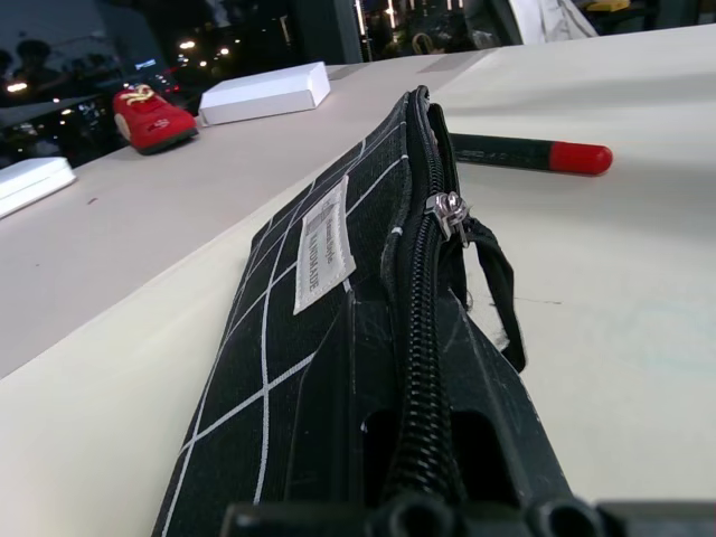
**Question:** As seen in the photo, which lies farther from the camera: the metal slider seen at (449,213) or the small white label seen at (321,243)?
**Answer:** The small white label.

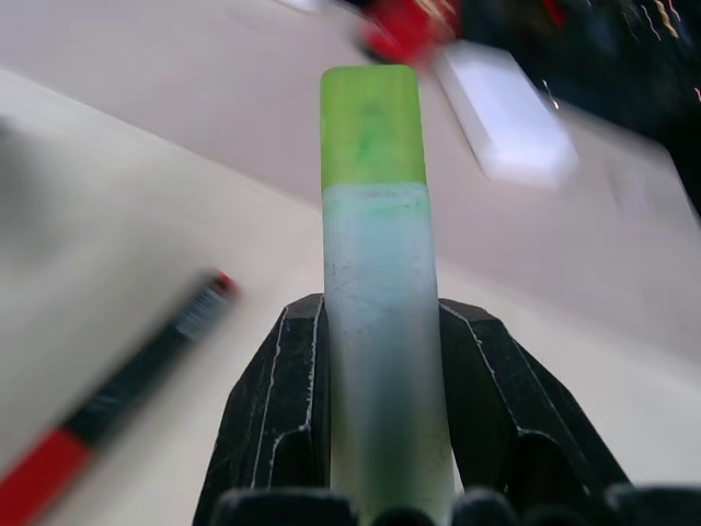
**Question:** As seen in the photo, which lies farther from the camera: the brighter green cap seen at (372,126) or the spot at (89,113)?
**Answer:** The spot at (89,113).

